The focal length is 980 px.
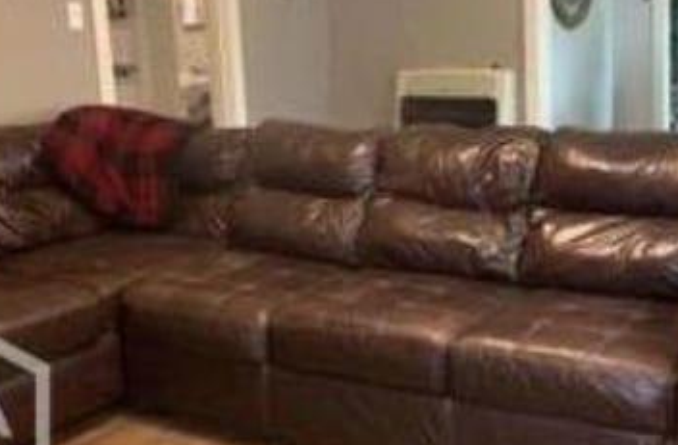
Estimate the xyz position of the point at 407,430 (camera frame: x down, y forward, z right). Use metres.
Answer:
(0.57, 2.68, 0.19)

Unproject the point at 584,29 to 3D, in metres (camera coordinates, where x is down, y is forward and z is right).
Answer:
(-1.35, 6.79, 1.72)

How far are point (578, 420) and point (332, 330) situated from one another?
74cm

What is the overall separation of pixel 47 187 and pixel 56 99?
2.30 ft

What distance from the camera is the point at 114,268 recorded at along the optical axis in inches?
133

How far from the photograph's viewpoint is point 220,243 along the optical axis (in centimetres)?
374

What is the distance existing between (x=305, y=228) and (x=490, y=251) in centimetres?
71

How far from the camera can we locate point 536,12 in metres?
5.37

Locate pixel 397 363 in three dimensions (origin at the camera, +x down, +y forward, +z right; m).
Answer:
(0.38, 2.64, 0.16)

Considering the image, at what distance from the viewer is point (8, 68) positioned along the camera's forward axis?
13.9 feet

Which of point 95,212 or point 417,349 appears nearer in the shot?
point 417,349

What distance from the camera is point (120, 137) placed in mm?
3927

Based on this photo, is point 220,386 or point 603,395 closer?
point 603,395

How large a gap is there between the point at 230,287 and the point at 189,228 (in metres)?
0.81

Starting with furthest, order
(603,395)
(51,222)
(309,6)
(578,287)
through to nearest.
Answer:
1. (309,6)
2. (51,222)
3. (578,287)
4. (603,395)

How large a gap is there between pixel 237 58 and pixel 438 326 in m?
3.11

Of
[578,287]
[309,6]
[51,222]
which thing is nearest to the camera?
[578,287]

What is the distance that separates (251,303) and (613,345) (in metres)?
1.11

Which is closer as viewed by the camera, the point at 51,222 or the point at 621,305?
the point at 621,305

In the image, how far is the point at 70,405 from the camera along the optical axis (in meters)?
3.11

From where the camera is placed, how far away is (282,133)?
3681 mm

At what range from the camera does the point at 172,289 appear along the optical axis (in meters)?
3.16

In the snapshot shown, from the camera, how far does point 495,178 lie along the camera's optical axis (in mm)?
3166
